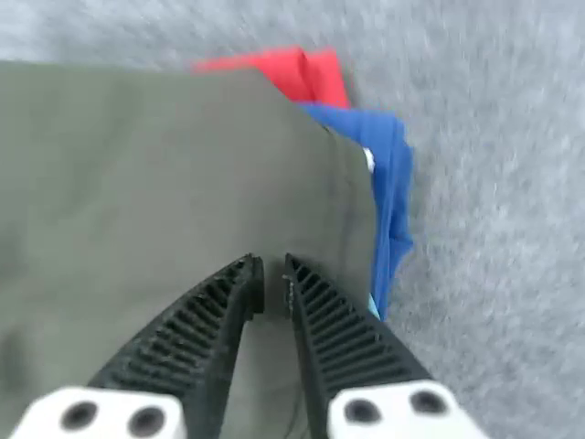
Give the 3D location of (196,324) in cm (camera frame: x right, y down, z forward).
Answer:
(-2.2, 2.7, 10.0)

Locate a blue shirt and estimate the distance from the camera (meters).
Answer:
(388, 182), 0.192 meters

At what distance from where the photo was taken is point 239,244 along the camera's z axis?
15.3cm

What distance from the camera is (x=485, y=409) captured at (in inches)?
9.48

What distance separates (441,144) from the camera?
239 mm

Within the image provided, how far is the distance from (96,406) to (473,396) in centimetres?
23.0

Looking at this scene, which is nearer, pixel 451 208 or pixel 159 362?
pixel 159 362

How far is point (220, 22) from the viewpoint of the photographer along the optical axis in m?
0.226

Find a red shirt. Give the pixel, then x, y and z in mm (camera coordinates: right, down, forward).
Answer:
(292, 69), at (3, -73, 210)

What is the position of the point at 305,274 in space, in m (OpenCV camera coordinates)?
(0.006, 0.019, 0.130)

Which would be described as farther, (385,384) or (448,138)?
(448,138)

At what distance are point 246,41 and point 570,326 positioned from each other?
0.819ft

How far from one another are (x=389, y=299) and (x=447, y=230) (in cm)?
5.2

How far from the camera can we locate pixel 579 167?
9.54 inches

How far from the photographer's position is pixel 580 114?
24.2 centimetres

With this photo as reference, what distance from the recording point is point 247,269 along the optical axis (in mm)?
128

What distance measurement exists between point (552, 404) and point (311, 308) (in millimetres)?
219

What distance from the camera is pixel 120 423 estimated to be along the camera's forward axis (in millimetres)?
69
